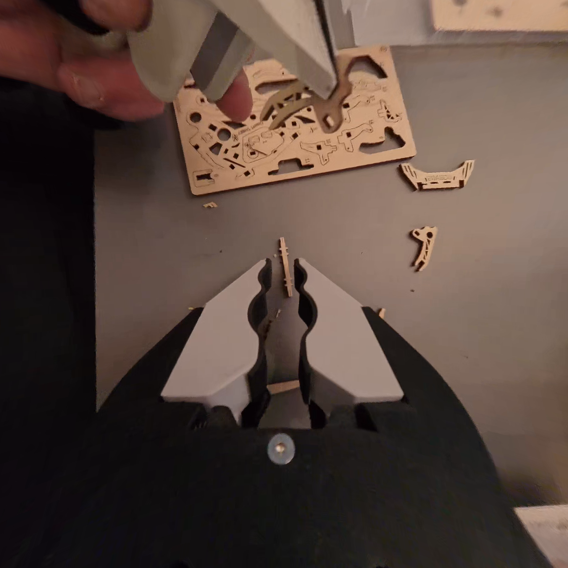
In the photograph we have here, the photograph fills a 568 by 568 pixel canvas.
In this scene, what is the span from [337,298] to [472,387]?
153 mm

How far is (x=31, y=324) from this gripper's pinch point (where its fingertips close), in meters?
0.168

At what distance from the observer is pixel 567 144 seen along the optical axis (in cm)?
19.2

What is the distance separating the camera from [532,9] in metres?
0.188

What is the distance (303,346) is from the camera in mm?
78

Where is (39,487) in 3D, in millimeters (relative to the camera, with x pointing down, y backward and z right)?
(126, -147, -151)

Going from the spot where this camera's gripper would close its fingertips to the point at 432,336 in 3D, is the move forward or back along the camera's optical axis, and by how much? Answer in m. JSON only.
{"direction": "forward", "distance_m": 0.021}

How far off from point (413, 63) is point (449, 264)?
0.161 meters

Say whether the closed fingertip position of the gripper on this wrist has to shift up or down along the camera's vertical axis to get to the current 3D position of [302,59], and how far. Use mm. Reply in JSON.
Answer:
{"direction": "up", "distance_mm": 47}

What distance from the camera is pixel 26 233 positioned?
15.6 centimetres

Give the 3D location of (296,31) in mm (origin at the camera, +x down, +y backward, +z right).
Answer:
(-66, -62, 3)

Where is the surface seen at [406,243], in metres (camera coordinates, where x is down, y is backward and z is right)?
(-0.030, -0.177, 0.092)

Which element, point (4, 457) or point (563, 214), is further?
point (563, 214)

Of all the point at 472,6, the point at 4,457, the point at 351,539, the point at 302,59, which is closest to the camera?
the point at 351,539

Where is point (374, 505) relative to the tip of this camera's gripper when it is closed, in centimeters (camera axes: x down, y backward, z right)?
(5.4, 11.0, 1.6)

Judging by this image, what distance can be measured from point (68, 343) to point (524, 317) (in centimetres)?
32.3

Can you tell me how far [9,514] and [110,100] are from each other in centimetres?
24.5

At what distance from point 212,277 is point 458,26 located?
0.873 feet

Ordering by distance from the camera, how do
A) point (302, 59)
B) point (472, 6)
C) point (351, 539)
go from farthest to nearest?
point (472, 6)
point (302, 59)
point (351, 539)

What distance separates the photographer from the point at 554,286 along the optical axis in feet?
0.601

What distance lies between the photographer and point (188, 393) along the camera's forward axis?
0.064 metres

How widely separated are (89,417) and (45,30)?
8.06 inches

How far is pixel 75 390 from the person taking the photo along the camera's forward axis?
15.3 cm

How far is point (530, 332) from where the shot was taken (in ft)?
0.589

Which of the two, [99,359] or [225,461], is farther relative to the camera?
[99,359]

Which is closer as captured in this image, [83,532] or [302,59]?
[83,532]

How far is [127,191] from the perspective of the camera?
16.5 centimetres
